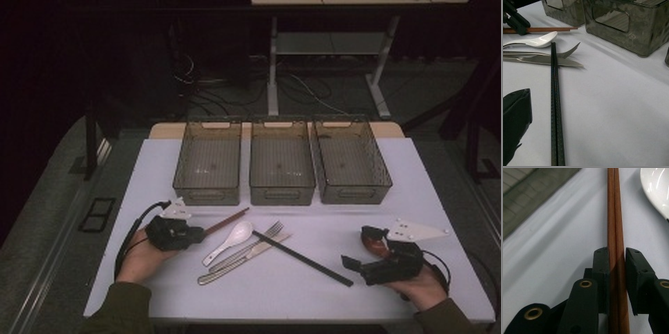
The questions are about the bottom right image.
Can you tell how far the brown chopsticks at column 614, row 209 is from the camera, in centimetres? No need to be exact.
approximately 12 centimetres

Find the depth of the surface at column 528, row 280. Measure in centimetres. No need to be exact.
approximately 11 centimetres

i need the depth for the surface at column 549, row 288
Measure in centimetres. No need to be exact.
approximately 11 centimetres

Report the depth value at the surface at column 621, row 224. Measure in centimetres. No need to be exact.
approximately 11 centimetres

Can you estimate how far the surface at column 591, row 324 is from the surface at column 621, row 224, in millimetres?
approximately 86 millimetres

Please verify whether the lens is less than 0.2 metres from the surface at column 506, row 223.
yep

